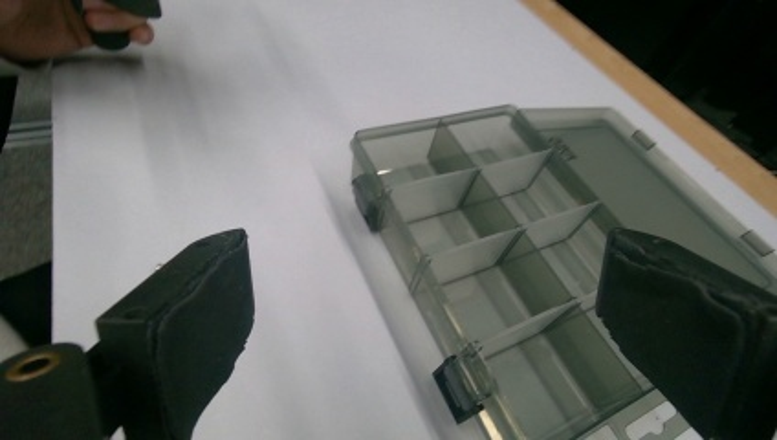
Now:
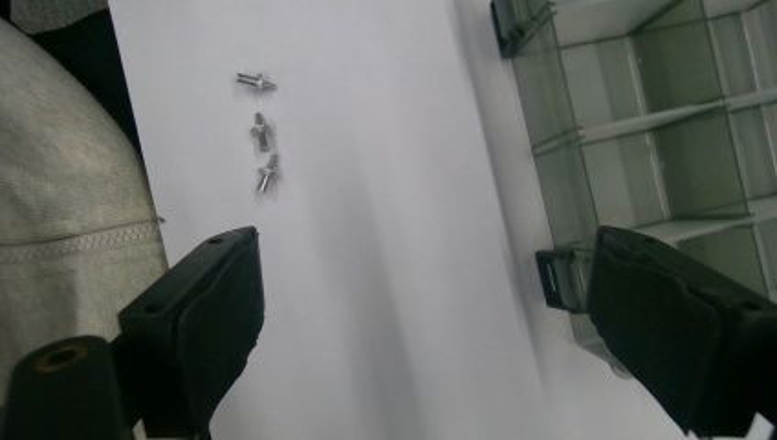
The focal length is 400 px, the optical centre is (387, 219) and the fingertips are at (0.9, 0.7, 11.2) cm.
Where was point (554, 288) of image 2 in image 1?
[456, 403]
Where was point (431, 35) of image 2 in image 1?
[315, 224]
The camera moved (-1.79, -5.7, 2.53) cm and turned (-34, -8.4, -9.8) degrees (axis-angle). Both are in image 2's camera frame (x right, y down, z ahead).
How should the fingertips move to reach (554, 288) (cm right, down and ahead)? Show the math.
Match in image 1: (456, 403)
Lens distortion: small
Without the rotation = (456, 403) rotated by (34, 8.4, 9.8) degrees = (500, 169)
Shift in y = 169 - 288 = -119 px
Pixels from centre = 169 - 219 = -50 px
Depth = (focal length · move down - pixels from centre · move ahead) / shift = (400 · (-5.7) - (-50) · 2.53) / (-119) = (-2280 - (-126.5)) / (-119) = -2153.5 / (-119) = 18.1 cm
Right of the camera = (x - centre x) · depth / focal length = (554 - 387) · 18.1 / 400 = 7.6 cm
Down from the camera = (y - centre y) · depth / focal length = (288 - 219) · 18.1 / 400 = 3.1 cm
From the fingertips = (right, down, depth) - fingertips = (7.6, 3.1, 18.1) - (0.9, 0.7, 11.2) = (6.7, 2.4, 6.9) cm
Would the fingertips close on that exact spot? no
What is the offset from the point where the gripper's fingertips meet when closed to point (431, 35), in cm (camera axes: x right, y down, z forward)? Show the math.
Match in image 1: (315, 224)
Lens distortion: small
Without the rotation = (315, 224) rotated by (34, 8.4, 9.8) degrees = (391, -51)
Shift in y = -51 - 35 = -86 px
Pixels from centre = -51 - 219 = -270 px
Depth = (focal length · move down - pixels from centre · move ahead) / shift = (400 · (-5.7) - (-270) · 2.53) / (-86) = (-2280 - (-683.1)) / (-86) = -1596.9 / (-86) = 18.6 cm
Right of the camera = (x - centre x) · depth / focal length = (431 - 387) · 18.6 / 400 = 2.0 cm
Down from the camera = (y - centre y) · depth / focal length = (35 - 219) · 18.6 / 400 = -8.6 cm
From the fingertips = (right, down, depth) - fingertips = (2.0, -8.6, 18.6) - (0.9, 0.7, 11.2) = (1.1, -9.3, 7.4) cm
Would the fingertips close on that exact spot? no
